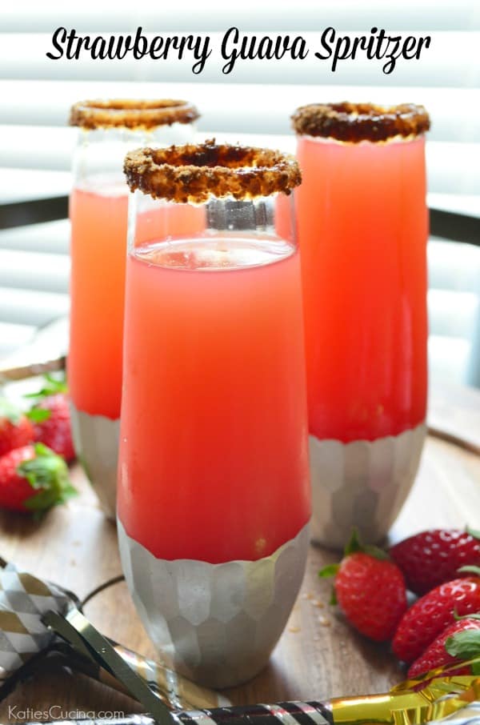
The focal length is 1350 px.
Q: Checking: how far is the fresh strawberry located at (369, 590) from the tall glass located at (214, 406)?
A: approx. 3.5 in
Q: Longest side of the tall glass located at (214, 406) — how long?
A: approx. 6.2 in
Q: Give me the longest visible dimension of the graham cracker rim located at (210, 172).
A: approx. 1.9 in
Q: the tall glass located at (214, 406) how wide
A: approx. 2.0 in
